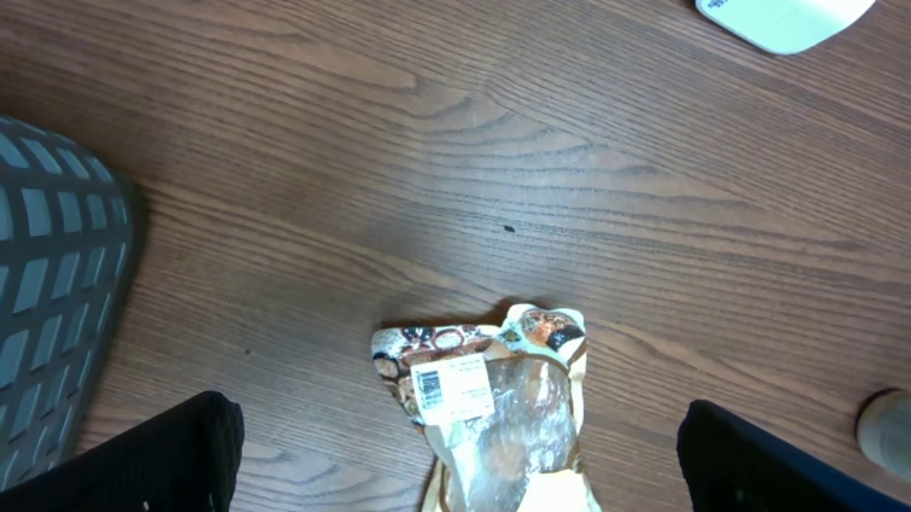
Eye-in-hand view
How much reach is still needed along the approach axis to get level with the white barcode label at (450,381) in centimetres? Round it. 17 centimetres
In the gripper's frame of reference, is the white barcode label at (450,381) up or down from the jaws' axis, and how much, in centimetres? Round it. down by 14 centimetres
